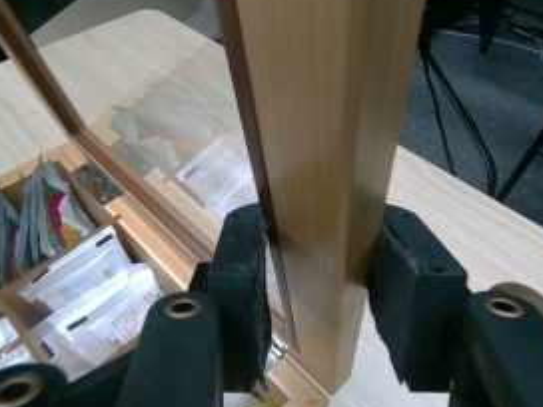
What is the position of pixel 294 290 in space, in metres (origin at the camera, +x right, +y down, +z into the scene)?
(0.006, 0.023, 0.114)

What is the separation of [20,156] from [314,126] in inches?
15.69

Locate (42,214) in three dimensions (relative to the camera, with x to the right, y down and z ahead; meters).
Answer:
(-0.126, 0.006, 0.241)

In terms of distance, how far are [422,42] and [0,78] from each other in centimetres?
161.7

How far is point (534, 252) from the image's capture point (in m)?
0.33

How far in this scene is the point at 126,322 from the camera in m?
0.23

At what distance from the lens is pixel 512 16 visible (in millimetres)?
1888

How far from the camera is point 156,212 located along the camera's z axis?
23.9cm

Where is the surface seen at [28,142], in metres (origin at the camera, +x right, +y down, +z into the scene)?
(-0.222, -0.056, 0.400)

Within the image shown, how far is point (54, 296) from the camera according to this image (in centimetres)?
22.9

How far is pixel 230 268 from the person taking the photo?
0.07m

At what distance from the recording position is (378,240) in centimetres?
8.9

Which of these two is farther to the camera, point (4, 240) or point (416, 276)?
point (4, 240)

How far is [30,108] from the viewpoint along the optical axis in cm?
43.2

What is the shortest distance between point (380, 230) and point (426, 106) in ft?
4.97

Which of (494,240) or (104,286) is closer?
(104,286)

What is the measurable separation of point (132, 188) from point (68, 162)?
0.189ft

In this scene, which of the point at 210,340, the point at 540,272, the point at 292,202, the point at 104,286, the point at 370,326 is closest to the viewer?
the point at 210,340

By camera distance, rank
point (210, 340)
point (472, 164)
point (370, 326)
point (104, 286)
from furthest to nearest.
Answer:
1. point (472, 164)
2. point (370, 326)
3. point (104, 286)
4. point (210, 340)

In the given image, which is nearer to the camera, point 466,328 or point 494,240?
point 466,328

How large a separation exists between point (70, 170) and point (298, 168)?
0.779 ft

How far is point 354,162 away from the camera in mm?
64

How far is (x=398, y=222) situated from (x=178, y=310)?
0.05 meters
